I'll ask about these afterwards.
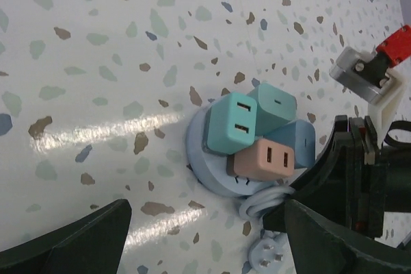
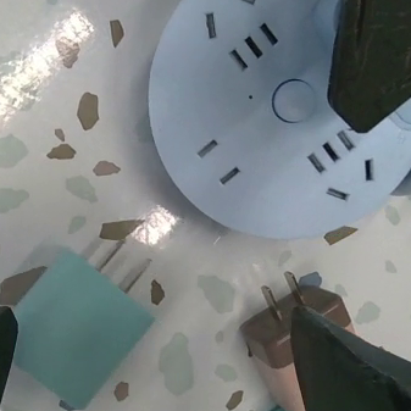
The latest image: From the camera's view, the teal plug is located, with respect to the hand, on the left.
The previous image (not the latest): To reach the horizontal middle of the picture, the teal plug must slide left.
